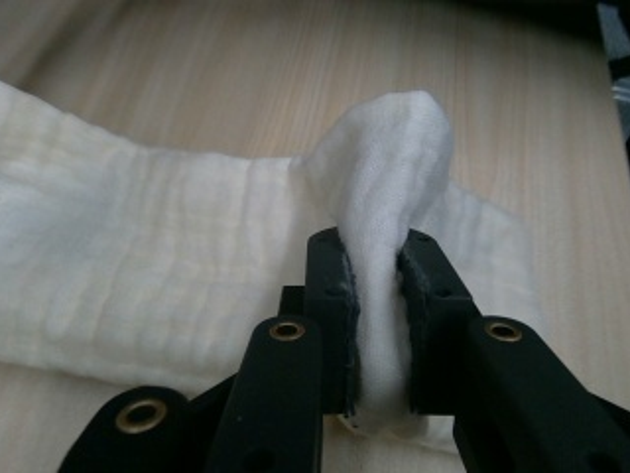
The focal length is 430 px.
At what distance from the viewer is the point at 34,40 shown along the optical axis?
7.11 inches

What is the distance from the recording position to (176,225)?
0.129 metres

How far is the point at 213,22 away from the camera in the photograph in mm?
194

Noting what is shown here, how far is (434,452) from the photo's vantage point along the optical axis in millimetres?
106

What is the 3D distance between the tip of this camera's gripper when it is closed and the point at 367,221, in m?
0.015

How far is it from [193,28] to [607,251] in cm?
19.5

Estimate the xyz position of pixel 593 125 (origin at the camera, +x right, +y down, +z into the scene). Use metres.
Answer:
(0.126, -0.050, 0.187)

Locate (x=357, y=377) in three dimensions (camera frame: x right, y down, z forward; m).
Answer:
(0.009, 0.029, 0.086)

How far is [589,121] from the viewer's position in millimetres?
187

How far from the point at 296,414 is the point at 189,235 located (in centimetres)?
8.4

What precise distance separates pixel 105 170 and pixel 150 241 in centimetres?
3.8

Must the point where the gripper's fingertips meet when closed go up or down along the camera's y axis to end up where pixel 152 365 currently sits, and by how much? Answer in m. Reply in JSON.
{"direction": "down", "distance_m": 0.022}

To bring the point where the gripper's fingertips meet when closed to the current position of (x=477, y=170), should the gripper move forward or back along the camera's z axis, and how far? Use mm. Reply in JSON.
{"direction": "forward", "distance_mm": 57}

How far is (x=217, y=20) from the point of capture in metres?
0.194

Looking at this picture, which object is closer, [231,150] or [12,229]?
[12,229]

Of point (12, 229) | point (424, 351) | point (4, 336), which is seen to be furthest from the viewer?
point (12, 229)

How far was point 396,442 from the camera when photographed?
0.117 m

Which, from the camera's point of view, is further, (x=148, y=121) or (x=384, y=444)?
(x=148, y=121)

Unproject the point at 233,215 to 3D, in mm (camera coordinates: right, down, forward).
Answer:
(-25, -6, 132)

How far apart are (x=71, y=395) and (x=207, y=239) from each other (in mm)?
52

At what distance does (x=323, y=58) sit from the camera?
190 millimetres

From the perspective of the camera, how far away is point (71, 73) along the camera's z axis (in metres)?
0.174

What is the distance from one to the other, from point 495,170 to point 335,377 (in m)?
0.126

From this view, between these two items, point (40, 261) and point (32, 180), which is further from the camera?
point (32, 180)

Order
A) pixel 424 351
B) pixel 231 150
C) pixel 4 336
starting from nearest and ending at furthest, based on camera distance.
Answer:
pixel 424 351 < pixel 4 336 < pixel 231 150

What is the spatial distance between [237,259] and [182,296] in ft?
0.063

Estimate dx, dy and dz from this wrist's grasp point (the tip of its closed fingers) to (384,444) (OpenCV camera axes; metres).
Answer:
(0.006, 0.050, 0.005)
